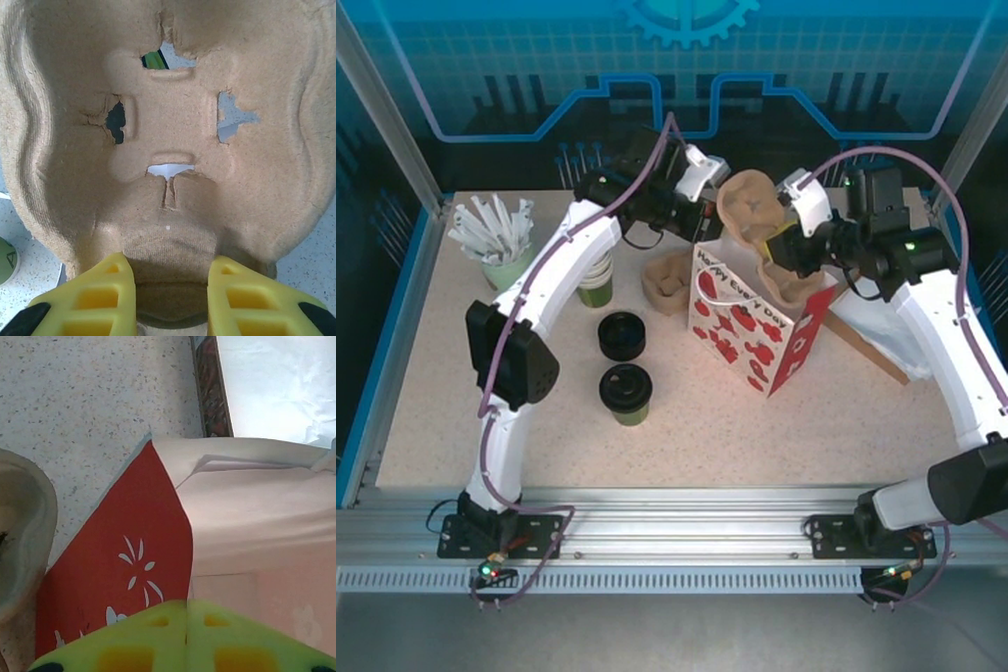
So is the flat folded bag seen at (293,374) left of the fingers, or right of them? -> right
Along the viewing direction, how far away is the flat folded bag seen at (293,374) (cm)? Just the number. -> 46.1
